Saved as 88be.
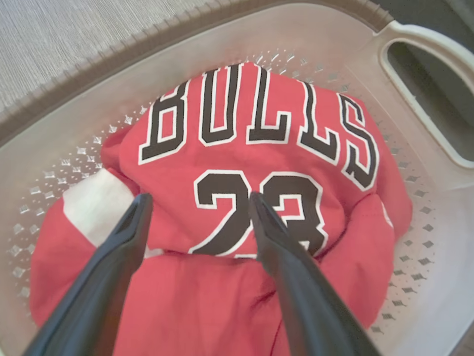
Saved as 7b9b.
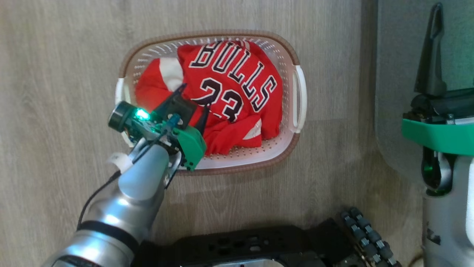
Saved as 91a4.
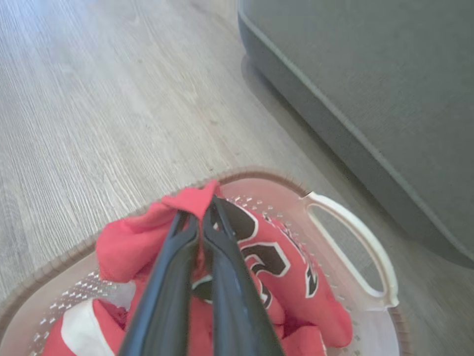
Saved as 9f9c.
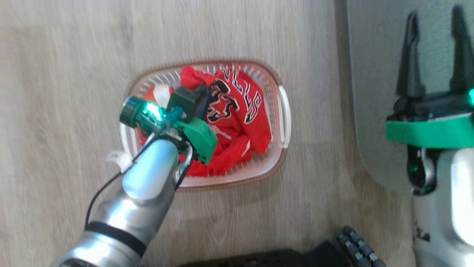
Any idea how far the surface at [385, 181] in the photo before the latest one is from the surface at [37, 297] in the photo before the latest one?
39.9 cm
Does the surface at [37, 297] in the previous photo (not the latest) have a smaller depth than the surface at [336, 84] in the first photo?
yep
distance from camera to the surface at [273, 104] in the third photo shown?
49.4 cm
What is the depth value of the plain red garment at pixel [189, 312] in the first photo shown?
14.8 cm
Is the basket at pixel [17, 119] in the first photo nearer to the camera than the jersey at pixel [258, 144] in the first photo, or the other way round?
the basket
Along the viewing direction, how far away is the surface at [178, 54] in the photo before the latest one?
49.0 cm
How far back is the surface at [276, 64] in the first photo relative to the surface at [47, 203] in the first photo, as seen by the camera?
6.1 cm
